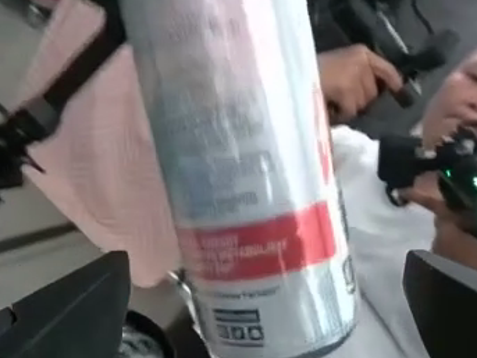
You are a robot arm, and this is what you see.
The approach depth from the fingertips to the held can near (243, 176) is about 2.4 centimeters.
The side-to-side move that centers the gripper on the held can near (243, 176) is 0.5 centimeters to the left.
